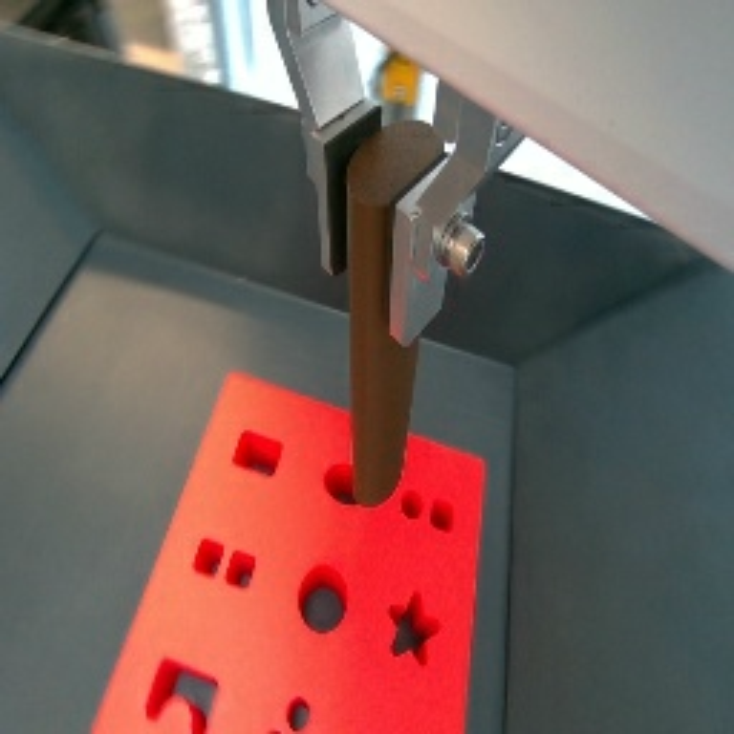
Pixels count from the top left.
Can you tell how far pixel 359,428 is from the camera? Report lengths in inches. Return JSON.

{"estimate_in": 7.6}

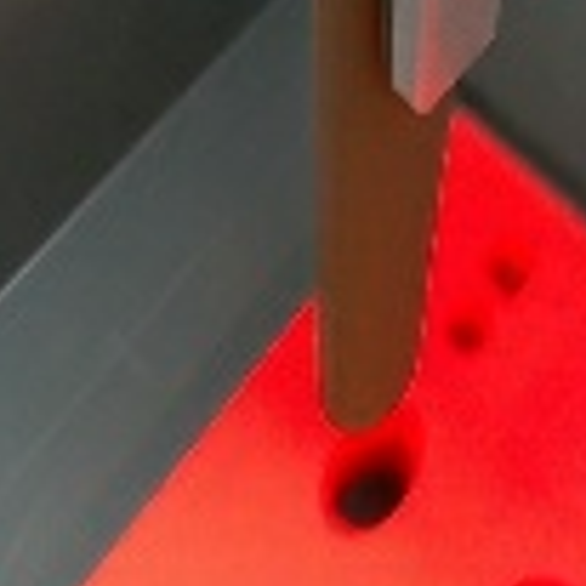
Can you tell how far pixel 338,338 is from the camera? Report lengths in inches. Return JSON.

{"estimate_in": 8.2}

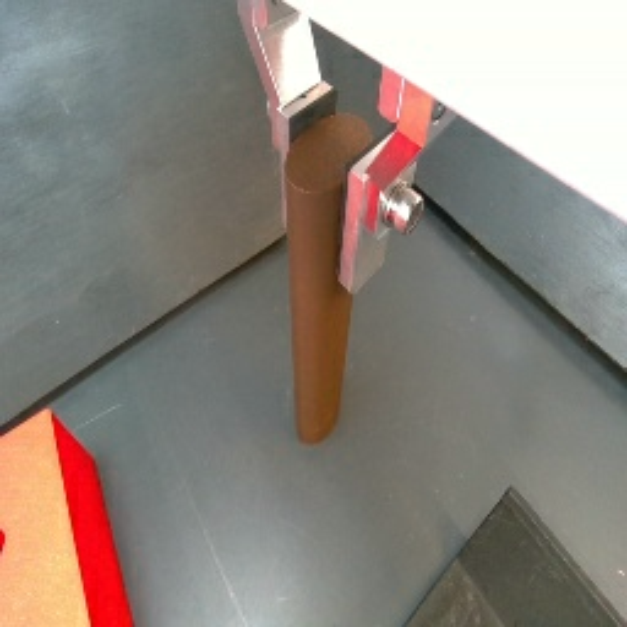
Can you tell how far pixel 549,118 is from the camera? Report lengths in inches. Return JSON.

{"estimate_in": 2.5}

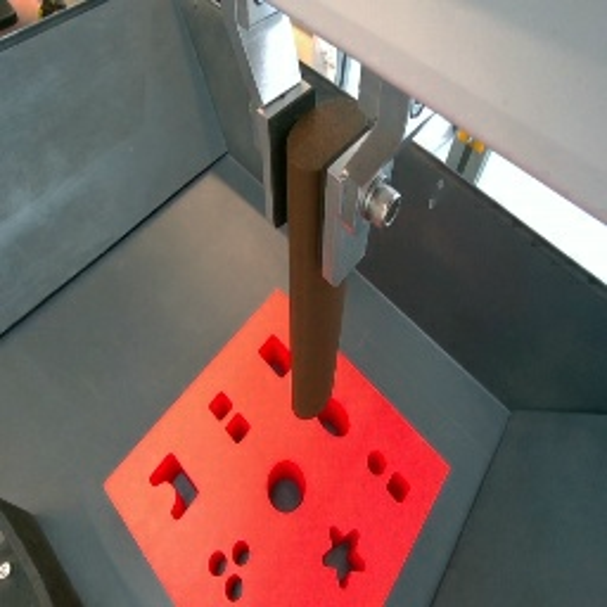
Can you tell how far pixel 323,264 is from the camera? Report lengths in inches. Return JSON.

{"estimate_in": 5.4}

